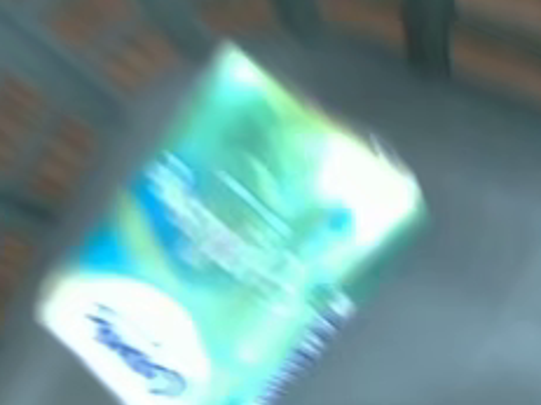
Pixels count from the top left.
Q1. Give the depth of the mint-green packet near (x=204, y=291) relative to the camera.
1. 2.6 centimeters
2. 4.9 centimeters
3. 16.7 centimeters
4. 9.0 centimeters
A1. 3

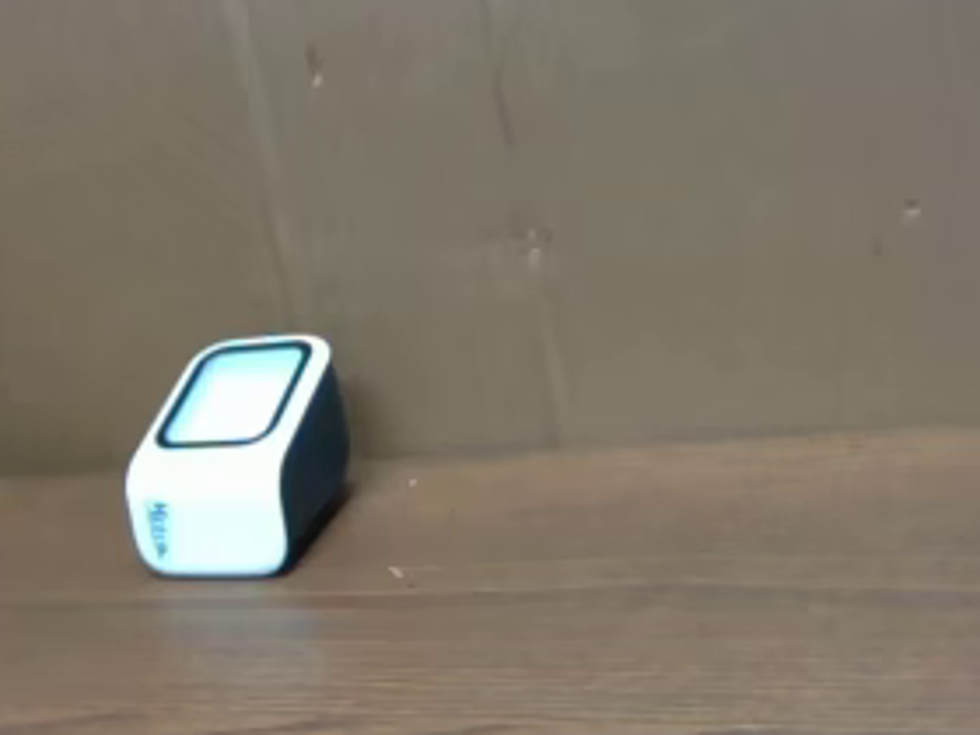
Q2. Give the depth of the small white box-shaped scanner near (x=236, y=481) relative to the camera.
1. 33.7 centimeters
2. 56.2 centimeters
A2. 2

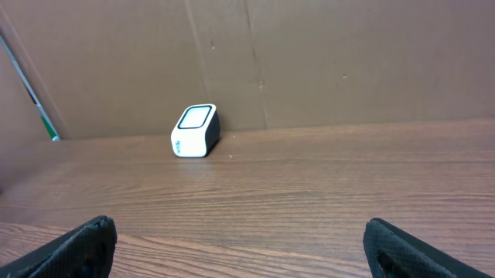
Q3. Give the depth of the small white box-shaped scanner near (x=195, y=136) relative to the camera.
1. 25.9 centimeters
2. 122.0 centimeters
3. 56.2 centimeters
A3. 3

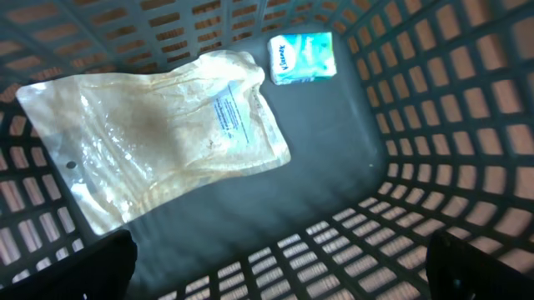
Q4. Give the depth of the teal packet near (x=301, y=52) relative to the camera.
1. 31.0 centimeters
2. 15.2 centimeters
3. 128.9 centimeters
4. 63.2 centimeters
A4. 1

